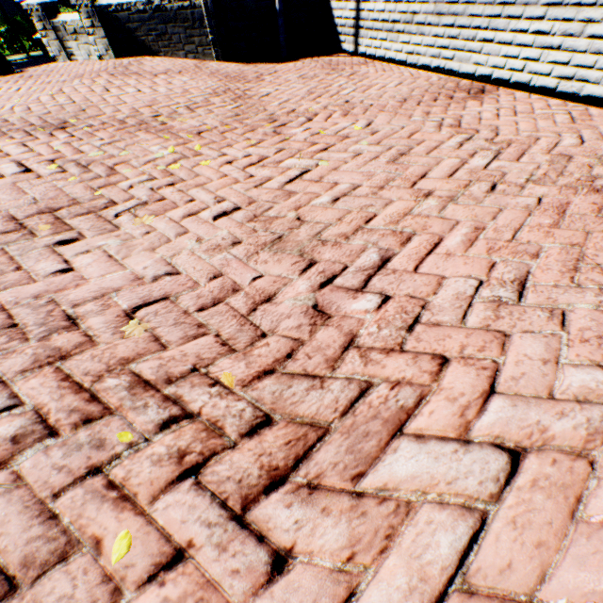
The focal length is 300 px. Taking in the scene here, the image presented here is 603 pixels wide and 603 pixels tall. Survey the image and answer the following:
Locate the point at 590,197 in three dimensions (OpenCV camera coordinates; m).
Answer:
(2.01, -0.73, 2.10)

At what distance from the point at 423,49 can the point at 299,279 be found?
5.07 metres

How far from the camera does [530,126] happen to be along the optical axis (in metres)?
3.00

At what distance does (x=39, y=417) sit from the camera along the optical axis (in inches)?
46.8

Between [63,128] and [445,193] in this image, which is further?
[63,128]

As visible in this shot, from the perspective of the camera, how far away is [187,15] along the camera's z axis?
5.25 metres

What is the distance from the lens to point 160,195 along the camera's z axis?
233 centimetres

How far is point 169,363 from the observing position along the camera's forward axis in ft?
4.41

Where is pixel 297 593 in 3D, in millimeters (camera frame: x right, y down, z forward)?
(-12, 811, 839)

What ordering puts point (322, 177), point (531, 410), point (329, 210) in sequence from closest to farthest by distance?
point (531, 410) < point (329, 210) < point (322, 177)

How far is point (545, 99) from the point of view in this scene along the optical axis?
3.56 m

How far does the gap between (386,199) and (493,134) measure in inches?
65.4

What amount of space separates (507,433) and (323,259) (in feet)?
3.86

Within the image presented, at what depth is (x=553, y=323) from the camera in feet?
4.60

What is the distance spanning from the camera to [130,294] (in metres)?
1.63

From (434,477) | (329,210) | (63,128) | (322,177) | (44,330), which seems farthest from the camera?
(63,128)

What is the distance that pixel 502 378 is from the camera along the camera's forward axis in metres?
1.23

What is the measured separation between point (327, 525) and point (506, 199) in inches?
90.7

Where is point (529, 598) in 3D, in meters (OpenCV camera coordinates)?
(0.61, 0.80, 0.81)

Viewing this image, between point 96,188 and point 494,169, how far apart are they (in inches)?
126

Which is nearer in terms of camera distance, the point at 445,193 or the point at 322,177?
the point at 445,193

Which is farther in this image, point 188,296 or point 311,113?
point 311,113

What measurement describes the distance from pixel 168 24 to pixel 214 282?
251 inches
